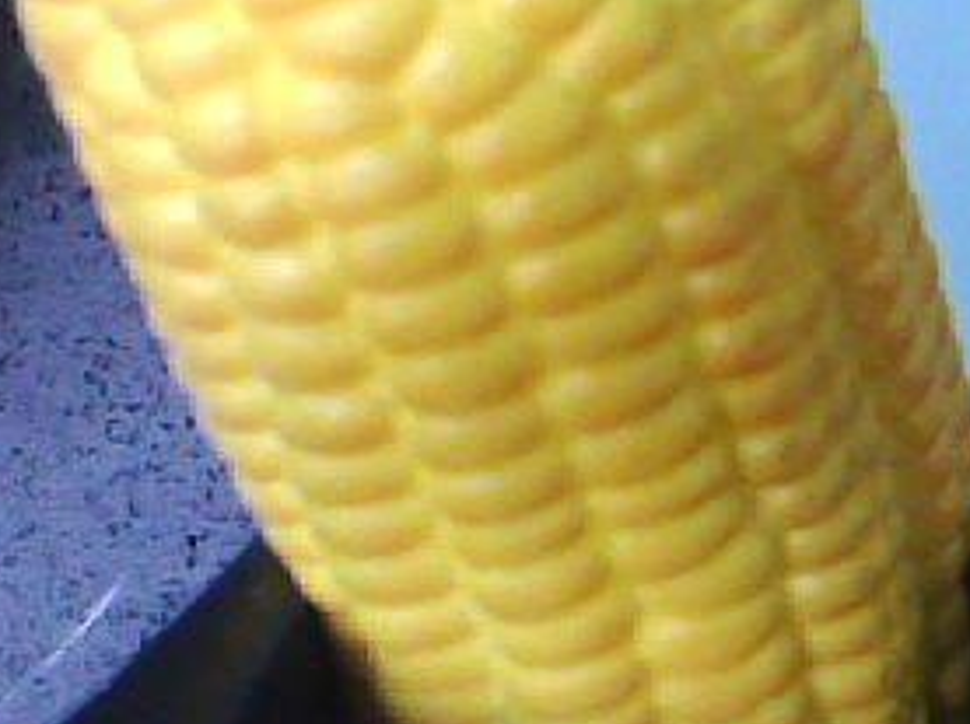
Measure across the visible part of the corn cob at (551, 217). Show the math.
Physical size ≈ 4.4 cm
Opposite edges: (178, 367), (877, 87)
Apparent size = √((877 − 178)² + (367 − 87)²) = 753 px
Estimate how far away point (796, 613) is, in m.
0.10
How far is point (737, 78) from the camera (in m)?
0.10
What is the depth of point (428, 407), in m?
0.09
